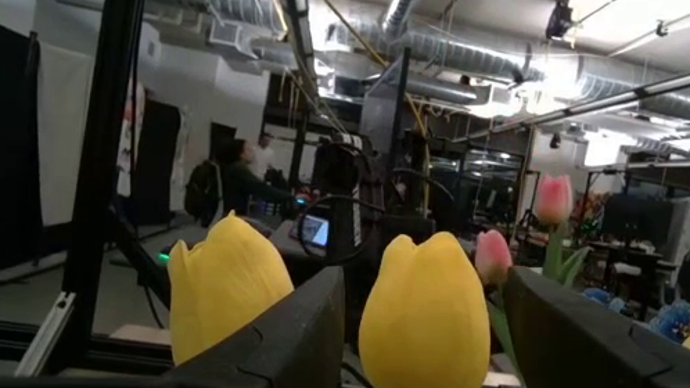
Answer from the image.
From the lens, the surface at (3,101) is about 3.07 m away.
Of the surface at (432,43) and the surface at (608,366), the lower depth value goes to the surface at (608,366).
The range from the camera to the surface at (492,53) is 4.17 m.
